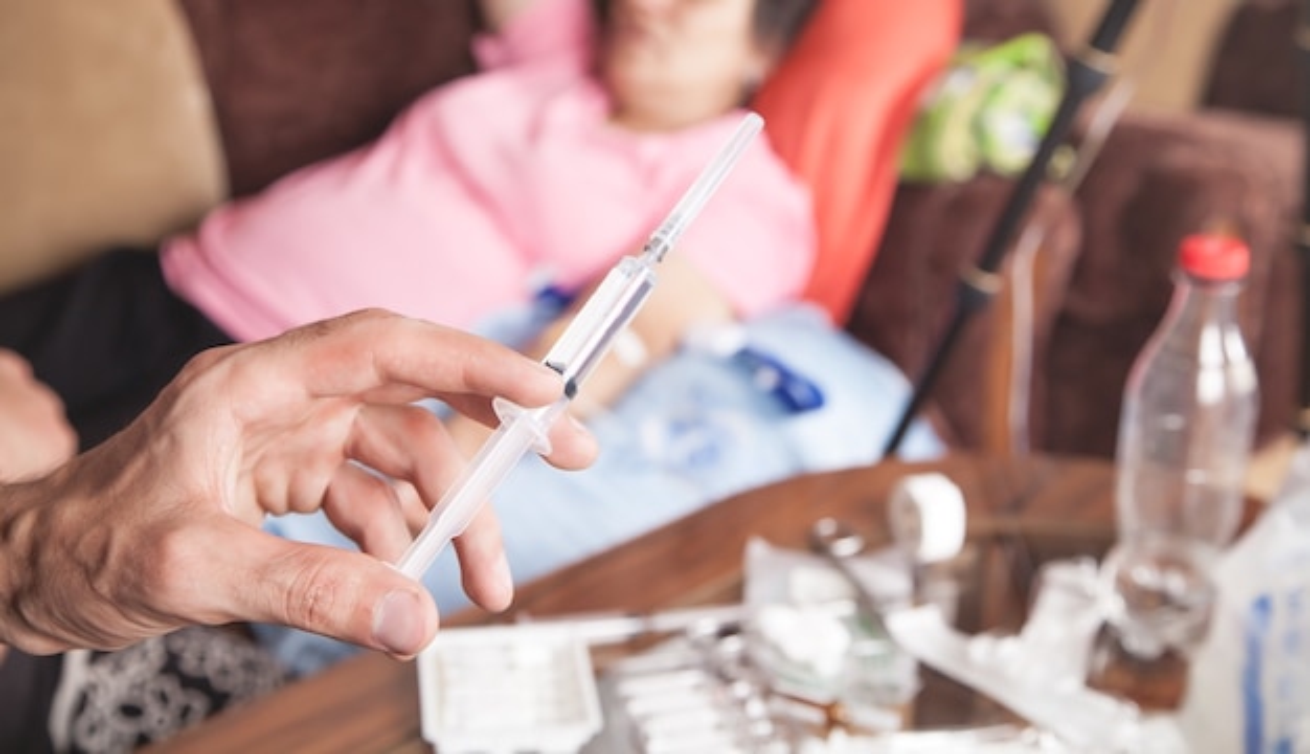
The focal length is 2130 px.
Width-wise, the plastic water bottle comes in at 7 centimeters.
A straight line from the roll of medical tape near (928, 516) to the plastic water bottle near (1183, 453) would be 20 centimeters long.
